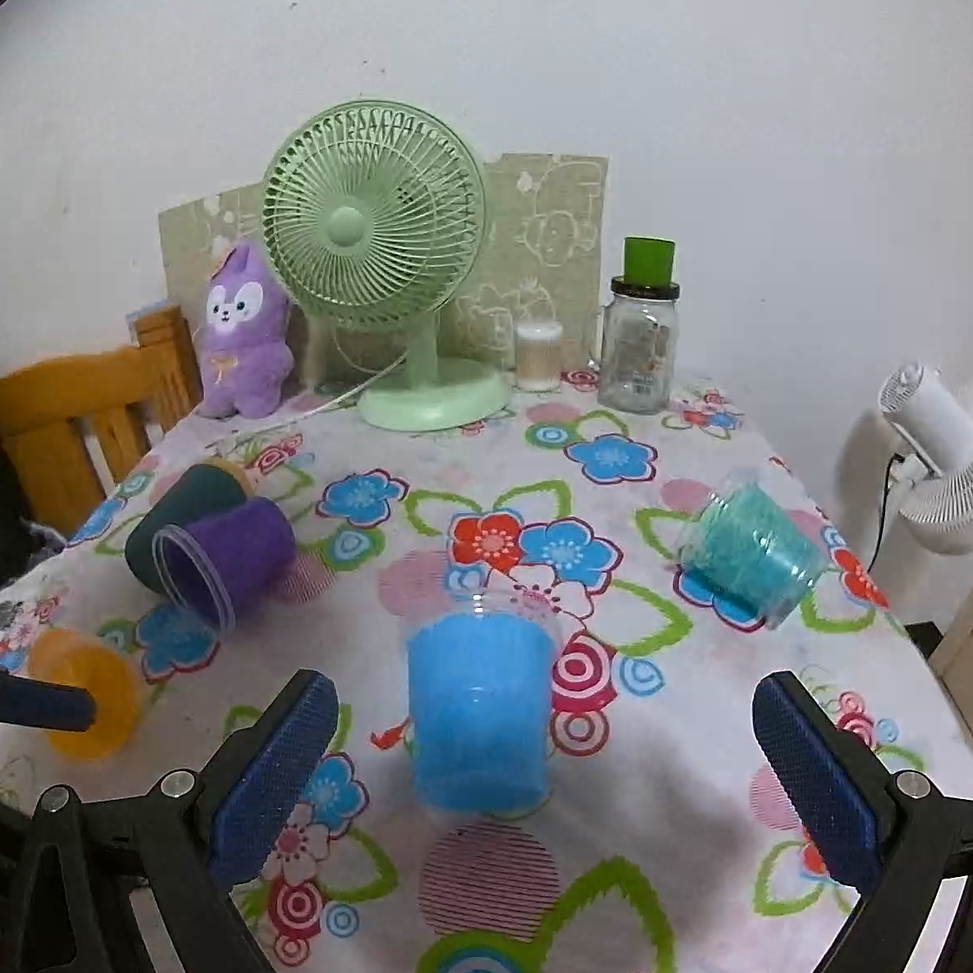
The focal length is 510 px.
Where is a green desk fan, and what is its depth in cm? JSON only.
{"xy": [372, 205], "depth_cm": 32.1}
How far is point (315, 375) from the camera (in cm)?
61.9
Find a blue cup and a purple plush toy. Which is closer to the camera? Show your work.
Blue cup: at (477, 664), depth ≈ 19.1 cm
Purple plush toy: at (244, 357), depth ≈ 49.2 cm
Depths: 19.1 < 49.2
Closer: blue cup
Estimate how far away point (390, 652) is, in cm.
27.3
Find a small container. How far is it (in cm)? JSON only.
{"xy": [641, 324], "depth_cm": 47.8}
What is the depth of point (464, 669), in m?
0.190
